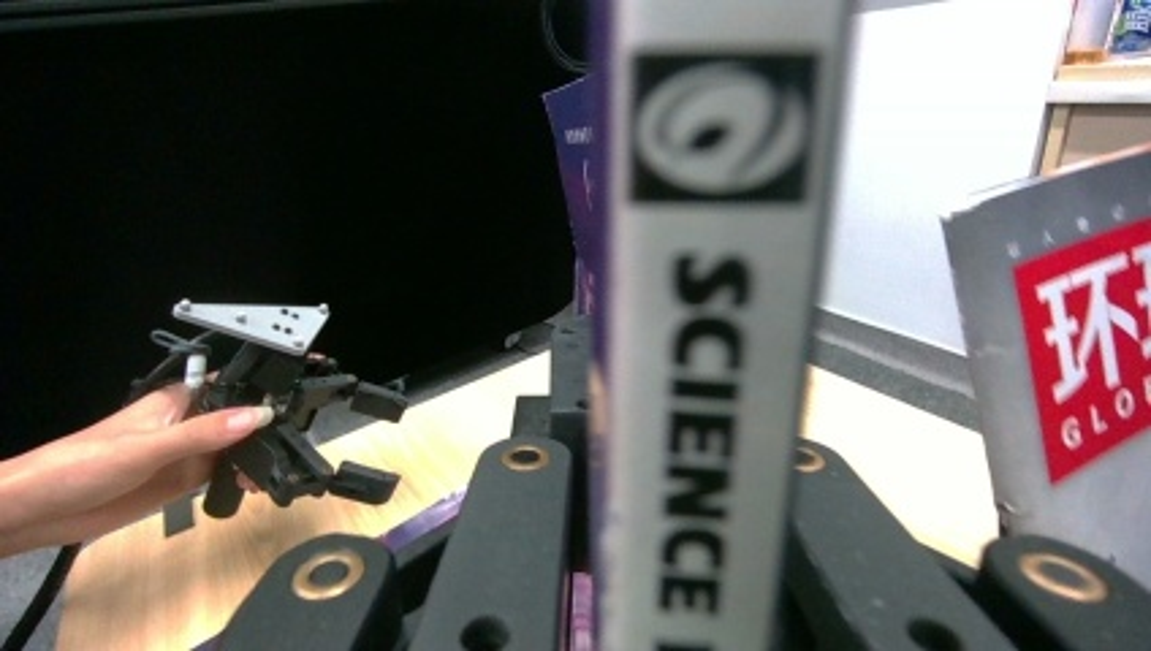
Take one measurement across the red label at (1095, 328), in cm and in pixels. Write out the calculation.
Real span ≈ 4.7 cm
Edges: (1080, 242), (1115, 442)
Span in pixels = √((1115 − 1080)² + (442 − 242)²) = 203 px
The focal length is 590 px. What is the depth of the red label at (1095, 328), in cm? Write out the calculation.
Depth = focal length × real span ÷ span in pixels = 590 × 4.7 ÷ 203 = 13.7 cm
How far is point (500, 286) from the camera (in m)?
1.659
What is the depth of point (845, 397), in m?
0.505
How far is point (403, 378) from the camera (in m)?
1.587
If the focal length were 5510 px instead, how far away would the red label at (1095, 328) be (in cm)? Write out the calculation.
Depth = focal length × real span ÷ span in pixels = 5510 × 4.7 ÷ 203 = 127.6 cm
